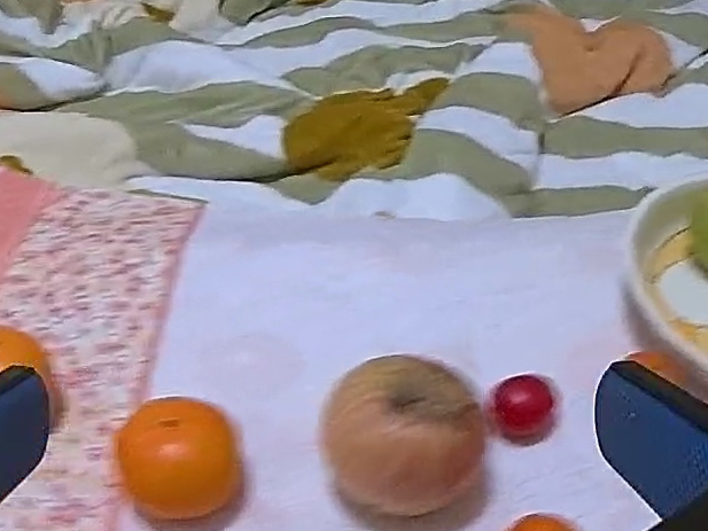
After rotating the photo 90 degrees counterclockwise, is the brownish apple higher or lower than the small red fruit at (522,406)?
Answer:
lower
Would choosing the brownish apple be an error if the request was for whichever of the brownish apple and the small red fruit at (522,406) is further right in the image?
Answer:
yes
